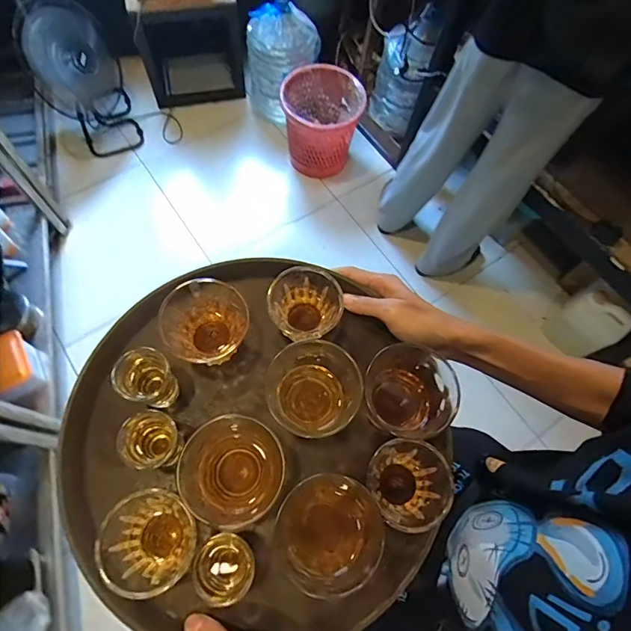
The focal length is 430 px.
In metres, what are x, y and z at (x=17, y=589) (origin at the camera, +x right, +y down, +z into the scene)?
(-0.720, 0.662, 1.028)

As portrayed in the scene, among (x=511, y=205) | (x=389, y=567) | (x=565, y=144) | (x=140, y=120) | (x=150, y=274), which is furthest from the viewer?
(x=140, y=120)

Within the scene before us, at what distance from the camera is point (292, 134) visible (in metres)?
1.613

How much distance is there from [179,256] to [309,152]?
648 mm

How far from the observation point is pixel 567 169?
1189 millimetres

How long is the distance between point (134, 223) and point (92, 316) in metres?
0.440

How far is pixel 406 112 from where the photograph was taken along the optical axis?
1810 millimetres

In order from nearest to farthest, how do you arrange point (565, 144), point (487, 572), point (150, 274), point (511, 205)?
point (487, 572) < point (565, 144) < point (511, 205) < point (150, 274)

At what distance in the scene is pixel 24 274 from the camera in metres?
1.433

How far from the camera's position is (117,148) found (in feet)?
6.067

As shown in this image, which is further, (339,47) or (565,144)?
(339,47)

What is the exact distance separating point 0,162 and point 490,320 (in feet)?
5.785

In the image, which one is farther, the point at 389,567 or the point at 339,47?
the point at 339,47

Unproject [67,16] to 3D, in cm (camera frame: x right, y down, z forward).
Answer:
(-83.1, -100.4, 142.7)

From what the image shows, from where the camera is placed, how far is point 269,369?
1.366ft

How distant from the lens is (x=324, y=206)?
5.744ft

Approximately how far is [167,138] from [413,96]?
1087 millimetres

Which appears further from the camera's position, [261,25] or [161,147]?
[161,147]

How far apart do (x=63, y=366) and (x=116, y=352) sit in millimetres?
1281

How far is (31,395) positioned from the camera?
4.003 feet

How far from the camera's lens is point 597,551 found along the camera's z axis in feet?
0.799

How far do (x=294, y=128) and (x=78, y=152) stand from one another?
3.069 ft

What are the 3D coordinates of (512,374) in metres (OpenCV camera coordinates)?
(0.196, 0.058, 0.423)
